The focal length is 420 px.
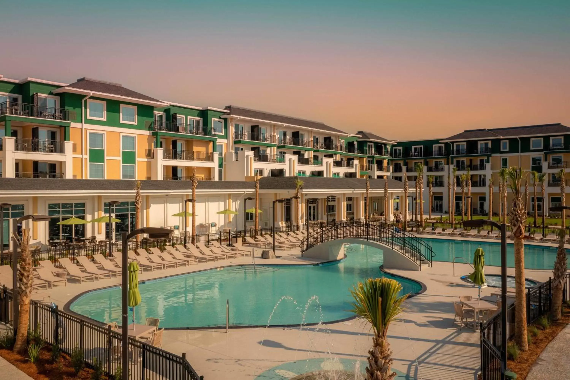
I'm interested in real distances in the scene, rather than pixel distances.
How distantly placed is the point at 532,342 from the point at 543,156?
51649 millimetres

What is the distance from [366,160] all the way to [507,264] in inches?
1639

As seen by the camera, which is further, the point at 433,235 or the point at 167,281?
the point at 433,235

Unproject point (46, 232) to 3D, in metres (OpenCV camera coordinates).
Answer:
(-15.77, 2.79, 28.06)

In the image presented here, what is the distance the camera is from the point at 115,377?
9523 mm

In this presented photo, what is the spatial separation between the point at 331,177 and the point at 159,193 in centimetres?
2034

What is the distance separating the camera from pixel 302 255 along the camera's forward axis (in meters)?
27.8

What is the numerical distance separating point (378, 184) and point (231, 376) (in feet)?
144

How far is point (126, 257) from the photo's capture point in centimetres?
894

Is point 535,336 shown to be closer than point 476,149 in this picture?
Yes

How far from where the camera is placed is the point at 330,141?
194 ft

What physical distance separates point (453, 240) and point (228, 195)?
20265 millimetres

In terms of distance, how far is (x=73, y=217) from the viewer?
2834cm

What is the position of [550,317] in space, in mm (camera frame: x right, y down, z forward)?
(8900, 4289, 14242)

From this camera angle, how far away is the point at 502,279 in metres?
9.78

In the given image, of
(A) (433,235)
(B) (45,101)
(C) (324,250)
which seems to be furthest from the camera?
(A) (433,235)

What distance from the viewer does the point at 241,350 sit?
11.6 metres

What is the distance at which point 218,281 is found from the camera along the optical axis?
21.8 meters

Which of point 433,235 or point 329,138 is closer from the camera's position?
point 433,235

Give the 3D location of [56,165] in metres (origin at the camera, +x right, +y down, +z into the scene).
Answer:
(-17.43, -1.87, 32.47)

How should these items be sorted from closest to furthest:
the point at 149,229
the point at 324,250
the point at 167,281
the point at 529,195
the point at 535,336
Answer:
1. the point at 149,229
2. the point at 535,336
3. the point at 167,281
4. the point at 324,250
5. the point at 529,195

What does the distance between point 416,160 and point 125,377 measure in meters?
64.9

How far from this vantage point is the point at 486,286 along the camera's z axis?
19.1 metres
